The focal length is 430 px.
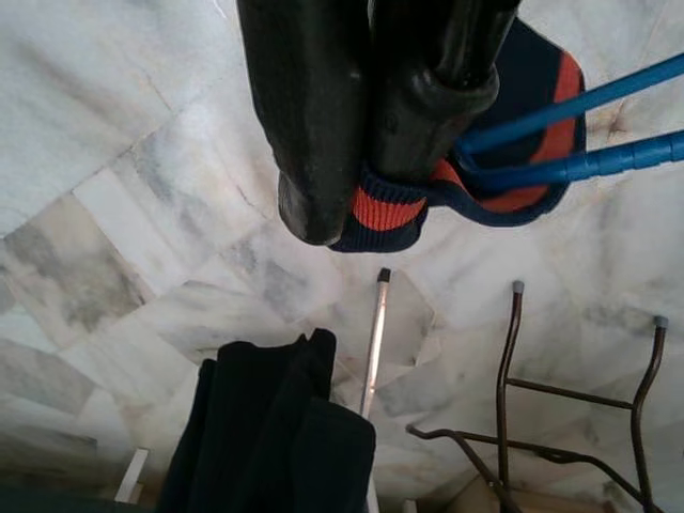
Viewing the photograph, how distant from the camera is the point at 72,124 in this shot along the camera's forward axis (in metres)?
0.79

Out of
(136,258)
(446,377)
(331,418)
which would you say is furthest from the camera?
(446,377)

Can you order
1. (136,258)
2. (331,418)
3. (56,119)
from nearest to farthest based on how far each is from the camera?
(331,418) → (56,119) → (136,258)

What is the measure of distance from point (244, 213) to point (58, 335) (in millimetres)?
604

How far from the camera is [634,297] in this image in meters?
1.01

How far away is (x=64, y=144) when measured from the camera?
0.81 metres

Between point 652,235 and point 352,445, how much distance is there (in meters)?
0.80

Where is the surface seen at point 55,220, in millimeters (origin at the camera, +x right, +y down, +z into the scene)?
(-605, -88, 888)

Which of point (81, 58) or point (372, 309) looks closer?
point (81, 58)

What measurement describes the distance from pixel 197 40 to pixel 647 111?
32.71 inches

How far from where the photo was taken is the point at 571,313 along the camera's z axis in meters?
1.04

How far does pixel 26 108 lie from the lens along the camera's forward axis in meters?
0.77

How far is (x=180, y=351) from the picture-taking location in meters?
1.09

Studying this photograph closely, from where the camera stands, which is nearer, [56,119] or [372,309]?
[56,119]

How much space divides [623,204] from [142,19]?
3.221 feet

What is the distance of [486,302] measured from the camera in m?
1.01

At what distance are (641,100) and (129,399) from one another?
1.40 metres

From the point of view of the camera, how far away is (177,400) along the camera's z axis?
1.19 metres

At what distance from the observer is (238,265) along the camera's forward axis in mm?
952

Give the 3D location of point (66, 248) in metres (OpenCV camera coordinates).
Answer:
(-0.603, -0.031, 0.925)

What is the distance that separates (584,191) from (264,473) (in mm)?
803

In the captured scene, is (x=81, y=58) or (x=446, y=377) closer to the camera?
(x=81, y=58)

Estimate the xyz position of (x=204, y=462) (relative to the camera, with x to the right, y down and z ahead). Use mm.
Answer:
(-216, 312, 663)
